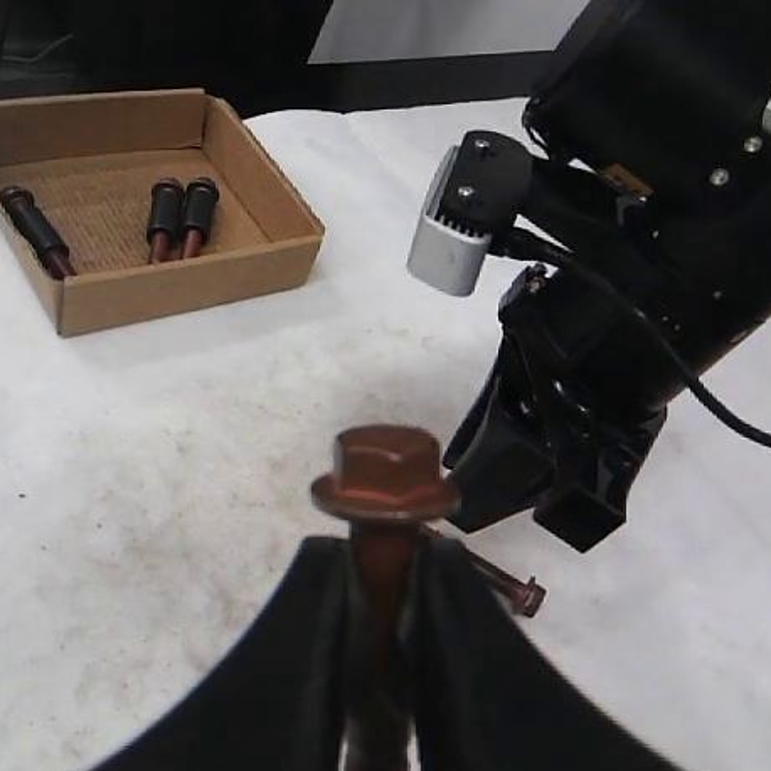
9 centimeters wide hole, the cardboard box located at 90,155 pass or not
no
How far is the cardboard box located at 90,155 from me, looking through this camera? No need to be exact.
Depth: 21 inches.
